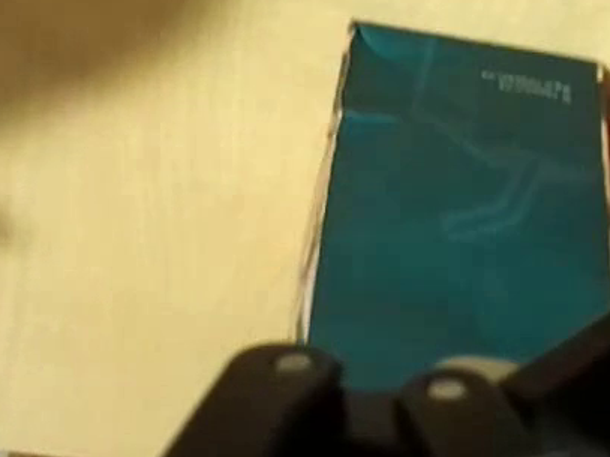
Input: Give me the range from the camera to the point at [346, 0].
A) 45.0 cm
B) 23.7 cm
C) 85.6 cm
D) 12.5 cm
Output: A) 45.0 cm
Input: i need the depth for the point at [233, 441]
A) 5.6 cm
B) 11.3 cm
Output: B) 11.3 cm
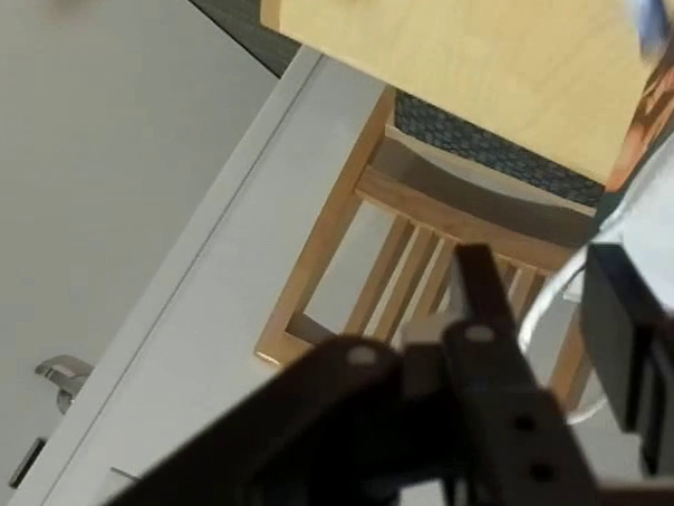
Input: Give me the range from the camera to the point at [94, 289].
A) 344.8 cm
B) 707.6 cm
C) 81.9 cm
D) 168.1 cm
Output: D) 168.1 cm
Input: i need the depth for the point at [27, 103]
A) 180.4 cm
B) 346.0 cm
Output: A) 180.4 cm
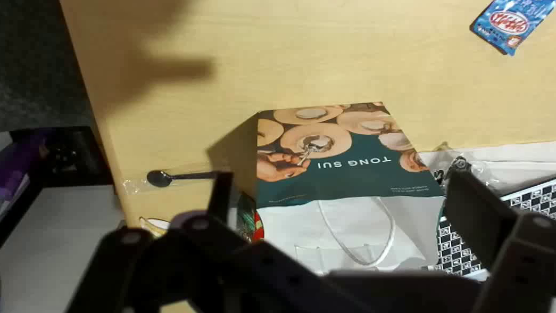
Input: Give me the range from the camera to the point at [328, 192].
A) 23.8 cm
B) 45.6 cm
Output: B) 45.6 cm
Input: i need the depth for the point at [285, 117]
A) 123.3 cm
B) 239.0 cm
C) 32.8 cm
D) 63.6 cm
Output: D) 63.6 cm
